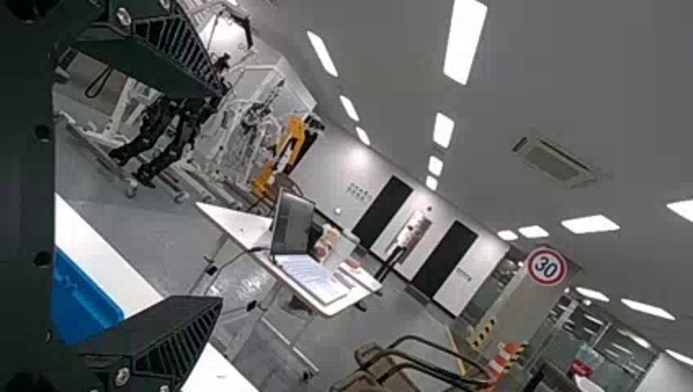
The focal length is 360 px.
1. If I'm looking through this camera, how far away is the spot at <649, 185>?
127.0 inches
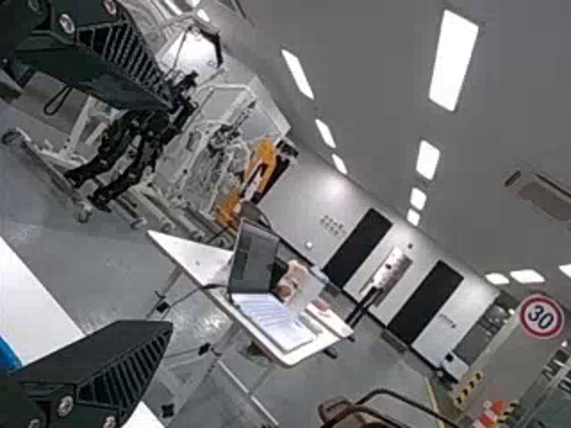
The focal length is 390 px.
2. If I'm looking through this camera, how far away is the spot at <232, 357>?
103.8 inches
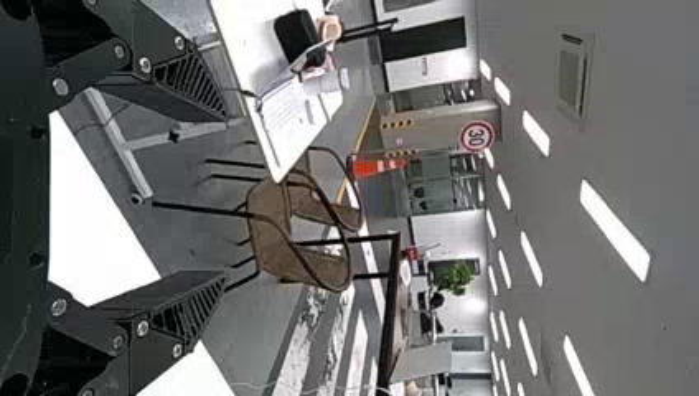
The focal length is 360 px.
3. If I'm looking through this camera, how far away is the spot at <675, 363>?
106.8 inches
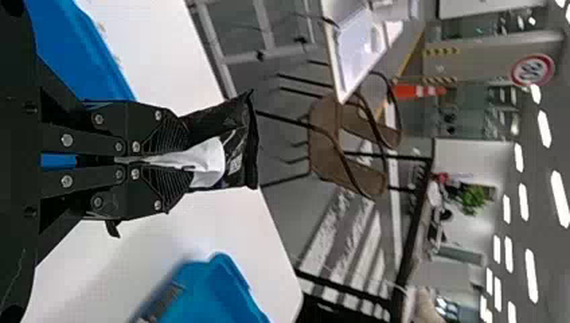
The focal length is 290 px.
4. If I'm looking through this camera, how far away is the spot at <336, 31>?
38.8 inches
